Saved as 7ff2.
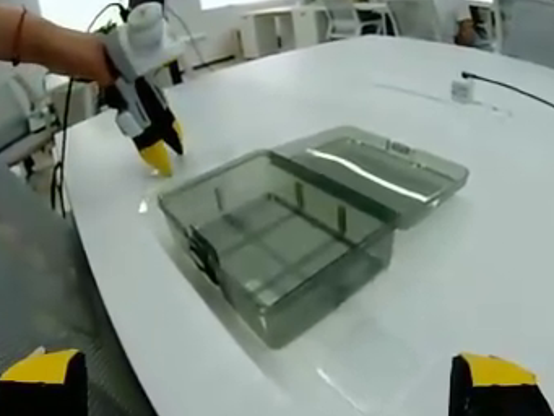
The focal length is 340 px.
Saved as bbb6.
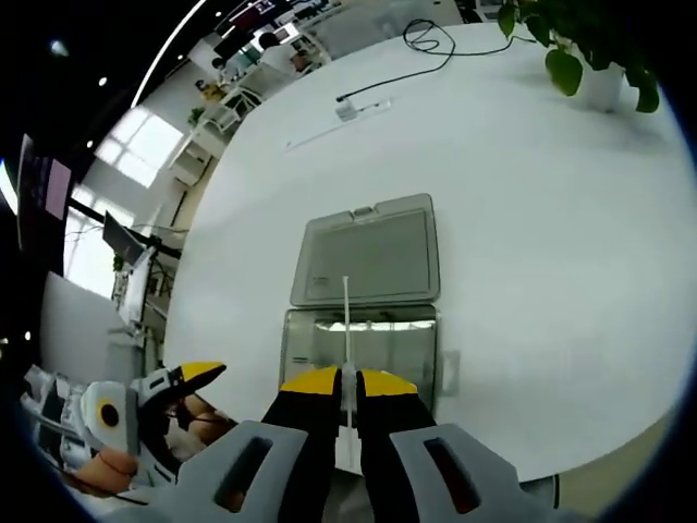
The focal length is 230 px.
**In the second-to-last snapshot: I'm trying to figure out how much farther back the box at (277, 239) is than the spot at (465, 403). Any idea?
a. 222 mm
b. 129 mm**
a

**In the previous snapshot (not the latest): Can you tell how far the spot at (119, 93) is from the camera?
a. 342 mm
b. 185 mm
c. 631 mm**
a

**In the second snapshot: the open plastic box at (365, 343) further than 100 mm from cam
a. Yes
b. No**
a

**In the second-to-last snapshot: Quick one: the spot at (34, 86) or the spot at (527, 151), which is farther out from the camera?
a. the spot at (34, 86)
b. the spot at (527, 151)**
a

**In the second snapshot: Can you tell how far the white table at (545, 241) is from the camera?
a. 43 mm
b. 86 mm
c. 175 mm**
c

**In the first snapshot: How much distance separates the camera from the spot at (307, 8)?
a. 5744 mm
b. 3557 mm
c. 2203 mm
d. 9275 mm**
b

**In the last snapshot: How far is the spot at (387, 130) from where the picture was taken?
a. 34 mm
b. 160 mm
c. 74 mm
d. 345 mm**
d

